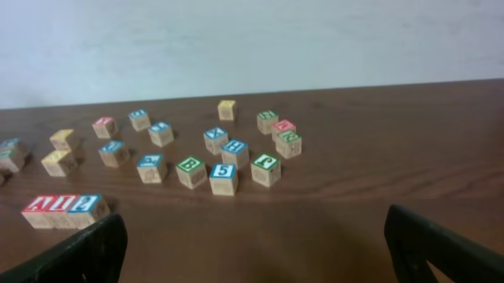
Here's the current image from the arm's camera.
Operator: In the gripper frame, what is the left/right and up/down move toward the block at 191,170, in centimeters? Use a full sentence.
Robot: The in-plane displacement from the gripper axis to the block at 191,170 amounts to 7.9 cm left and 10.7 cm down.
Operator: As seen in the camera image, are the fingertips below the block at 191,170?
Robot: Yes.
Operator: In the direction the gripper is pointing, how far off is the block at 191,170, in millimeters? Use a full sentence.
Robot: To be level with the block at 191,170, the gripper must still advance 222 mm.
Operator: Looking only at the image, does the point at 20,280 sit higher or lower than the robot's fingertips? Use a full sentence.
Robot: In the image, the point at 20,280 appears lower than the robot's fingertips.
